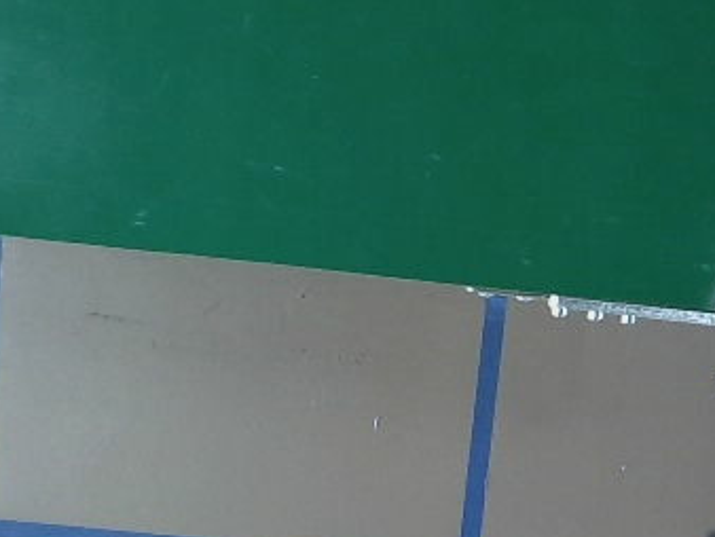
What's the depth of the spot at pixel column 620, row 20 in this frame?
386 millimetres
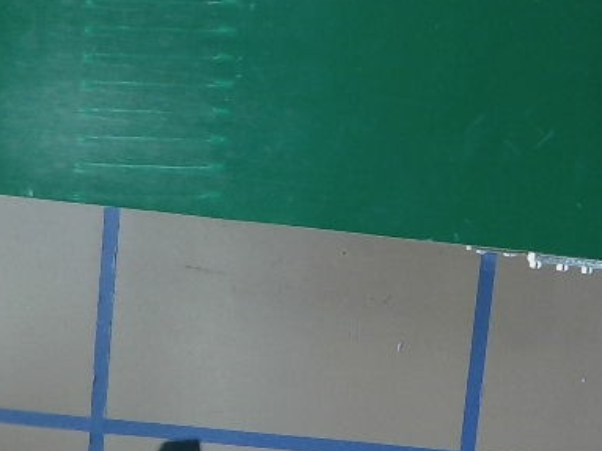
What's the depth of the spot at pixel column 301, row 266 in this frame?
472 millimetres
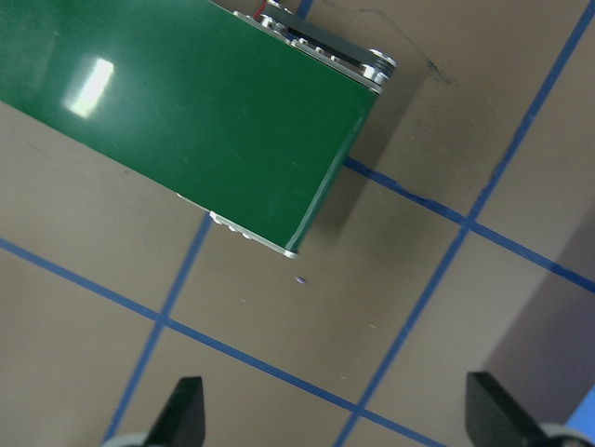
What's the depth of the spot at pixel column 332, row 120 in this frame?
354 millimetres
